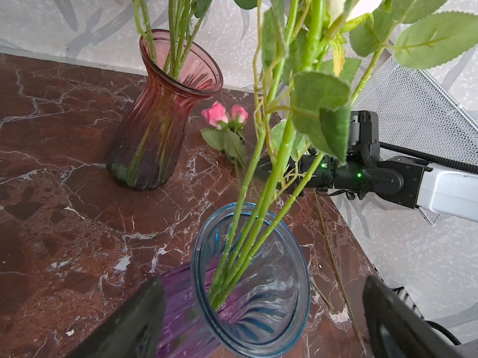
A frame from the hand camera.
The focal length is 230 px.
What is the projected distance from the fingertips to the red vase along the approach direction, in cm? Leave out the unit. 23.8
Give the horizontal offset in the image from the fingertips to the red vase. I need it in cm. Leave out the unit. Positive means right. -17.1
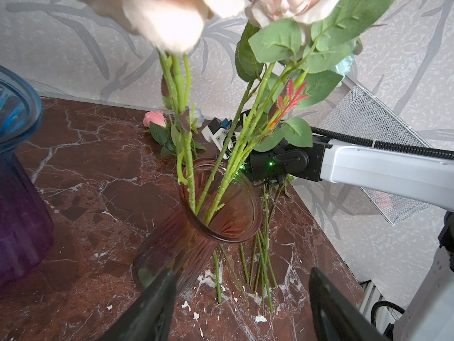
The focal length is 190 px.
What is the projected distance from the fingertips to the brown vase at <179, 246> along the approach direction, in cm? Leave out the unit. 10.0
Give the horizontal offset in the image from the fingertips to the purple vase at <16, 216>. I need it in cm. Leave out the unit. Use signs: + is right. -21.5
